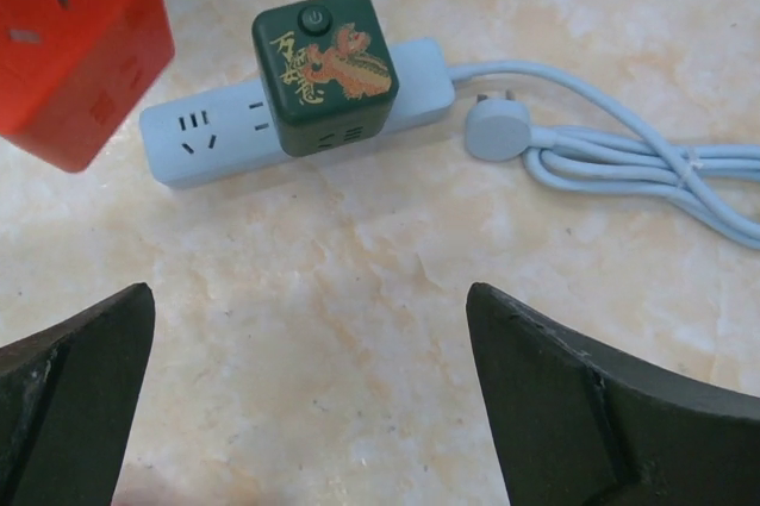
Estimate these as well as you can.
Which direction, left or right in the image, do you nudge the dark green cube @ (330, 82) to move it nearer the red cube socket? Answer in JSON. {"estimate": "left"}
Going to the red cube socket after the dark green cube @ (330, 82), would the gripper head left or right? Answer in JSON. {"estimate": "left"}
